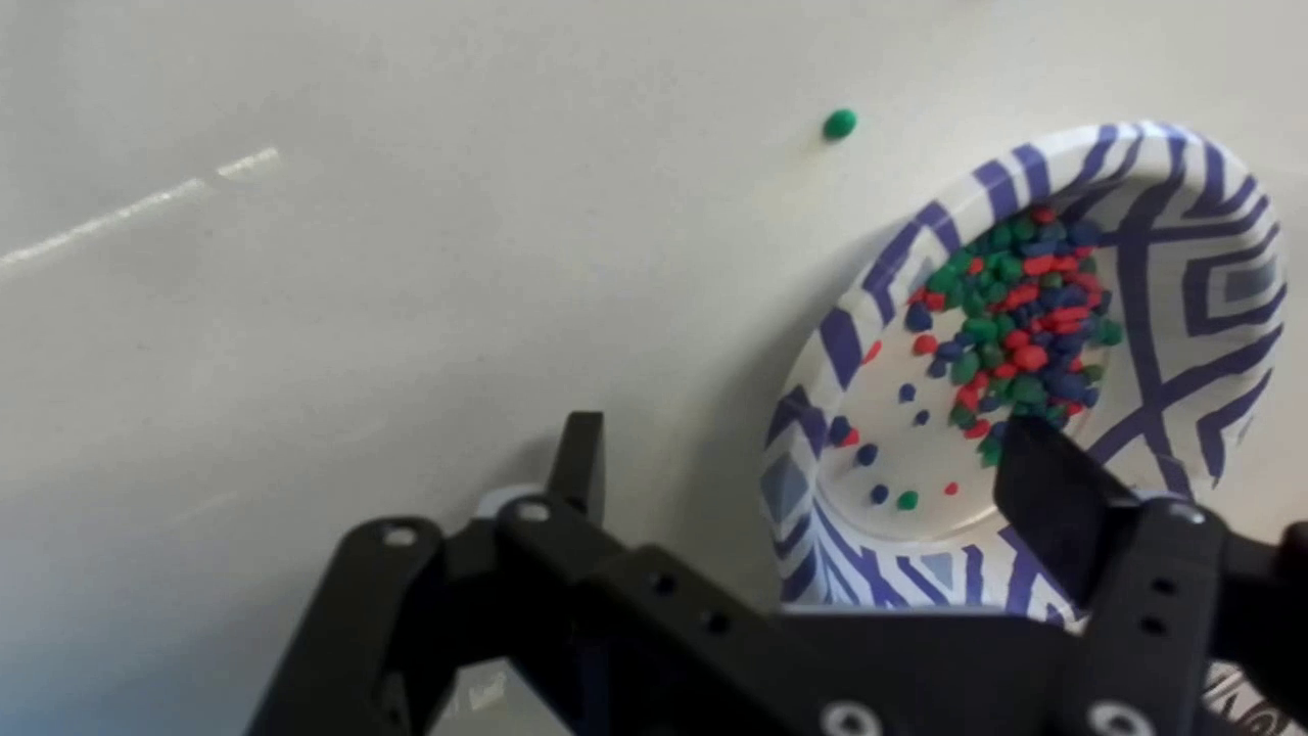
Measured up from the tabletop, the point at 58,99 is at 0.0 centimetres.
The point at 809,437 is 3.6 centimetres above the tabletop.
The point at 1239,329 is 3.2 centimetres above the tabletop.
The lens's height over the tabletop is 15.2 centimetres.
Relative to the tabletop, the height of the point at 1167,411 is 2.3 centimetres.
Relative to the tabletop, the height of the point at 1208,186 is 3.6 centimetres.
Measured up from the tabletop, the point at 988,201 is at 3.5 centimetres.
